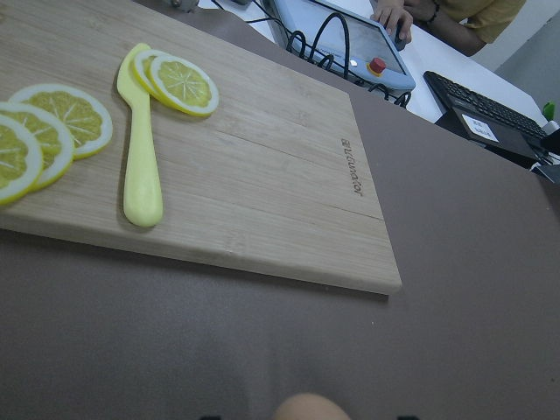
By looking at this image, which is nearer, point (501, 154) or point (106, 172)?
point (106, 172)

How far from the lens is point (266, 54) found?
44.6 cm

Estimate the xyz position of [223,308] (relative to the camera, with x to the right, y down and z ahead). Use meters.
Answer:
(-0.035, 0.059, 0.249)

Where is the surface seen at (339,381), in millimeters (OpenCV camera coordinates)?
(38, 109, 261)

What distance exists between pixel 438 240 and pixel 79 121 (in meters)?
0.335

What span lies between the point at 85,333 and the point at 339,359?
0.512 ft

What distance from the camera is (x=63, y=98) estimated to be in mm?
257

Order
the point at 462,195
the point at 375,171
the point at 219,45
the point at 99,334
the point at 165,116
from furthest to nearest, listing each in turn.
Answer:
the point at 462,195 > the point at 375,171 > the point at 219,45 > the point at 165,116 > the point at 99,334

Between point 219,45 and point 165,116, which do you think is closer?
point 165,116

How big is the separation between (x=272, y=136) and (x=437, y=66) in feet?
2.927

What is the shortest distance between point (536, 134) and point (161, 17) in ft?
3.423

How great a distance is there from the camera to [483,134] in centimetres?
75.6

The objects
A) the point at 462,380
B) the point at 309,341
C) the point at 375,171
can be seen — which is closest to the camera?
the point at 309,341

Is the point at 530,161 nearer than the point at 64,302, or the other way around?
the point at 64,302

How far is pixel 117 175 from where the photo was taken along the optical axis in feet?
0.812

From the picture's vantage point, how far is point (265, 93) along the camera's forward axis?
1.243 feet

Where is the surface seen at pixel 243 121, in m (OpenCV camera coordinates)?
(-0.031, -0.076, 0.338)

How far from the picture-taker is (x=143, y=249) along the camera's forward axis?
23.8cm

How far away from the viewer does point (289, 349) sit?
25.5 centimetres

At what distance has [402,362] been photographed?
11.65 inches

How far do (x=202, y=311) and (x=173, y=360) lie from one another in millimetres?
33

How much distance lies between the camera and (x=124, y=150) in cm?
26.2

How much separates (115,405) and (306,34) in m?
0.672
